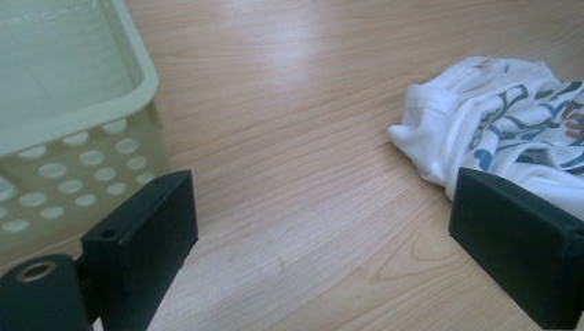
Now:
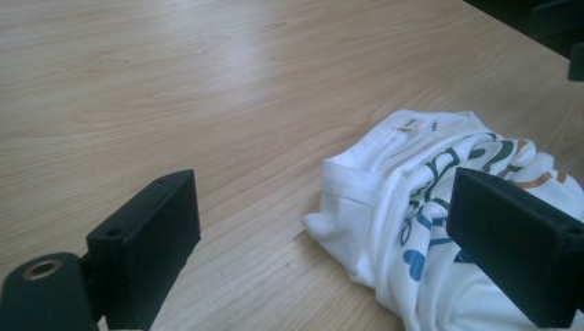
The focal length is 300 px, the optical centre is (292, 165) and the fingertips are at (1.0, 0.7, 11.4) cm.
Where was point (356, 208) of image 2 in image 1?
[437, 117]
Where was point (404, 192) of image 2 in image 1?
[476, 114]
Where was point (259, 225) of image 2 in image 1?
[349, 134]
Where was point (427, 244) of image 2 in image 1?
[495, 148]
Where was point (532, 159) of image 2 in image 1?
out of view
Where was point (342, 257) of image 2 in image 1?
[419, 157]
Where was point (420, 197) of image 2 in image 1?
[489, 122]
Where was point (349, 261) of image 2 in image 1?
[425, 161]
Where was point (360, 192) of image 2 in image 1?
[441, 104]
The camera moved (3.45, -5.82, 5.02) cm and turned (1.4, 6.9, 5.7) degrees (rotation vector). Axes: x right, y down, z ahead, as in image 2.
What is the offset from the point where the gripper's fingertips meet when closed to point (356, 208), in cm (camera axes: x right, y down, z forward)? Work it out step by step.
Match in image 1: (437, 117)
Lens distortion: small
With the camera's turn undone = (437, 117) rotated by (-1.4, -6.9, -5.7) degrees = (390, 115)
Parallax in y = 115 - 208 = -93 px
Pixels from centre = 115 - 165 = -50 px
Depth = (focal length * move down - pixels from centre * move ahead) / parallax = (300 * (-5.82) - (-50) * 5.02) / (-93) = (-1746 - (-251)) / (-93) = -1495 / (-93) = 16.1 cm
Right of the camera = (x - centre x) * depth / focal length = (356 - 292) * 16.1 / 300 = 3.4 cm
Down from the camera = (y - centre y) * depth / focal length = (208 - 165) * 16.1 / 300 = 2.3 cm
Offset = (right, down, depth) - fingertips = (3.4, 2.3, 16.1) - (1.0, 0.7, 11.4) = (2.4, 1.6, 4.7) cm
Between the fingers? no
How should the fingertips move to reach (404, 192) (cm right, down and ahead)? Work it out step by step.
Match in image 1: (476, 114)
Lens distortion: small
With the camera's turn undone = (476, 114) rotated by (-1.4, -6.9, -5.7) degrees = (424, 109)
Parallax in y = 109 - 192 = -83 px
Pixels from centre = 109 - 165 = -56 px
Depth = (focal length * move down - pixels from centre * move ahead) / parallax = (300 * (-5.82) - (-56) * 5.02) / (-83) = (-1746 - (-281.12)) / (-83) = -1464.88 / (-83) = 17.6 cm
Right of the camera = (x - centre x) * depth / focal length = (404 - 292) * 17.6 / 300 = 6.6 cm
Down from the camera = (y - centre y) * depth / focal length = (192 - 165) * 17.6 / 300 = 1.6 cm
Offset = (right, down, depth) - fingertips = (6.6, 1.6, 17.6) - (1.0, 0.7, 11.4) = (5.6, 0.9, 6.2) cm
Between the fingers? no
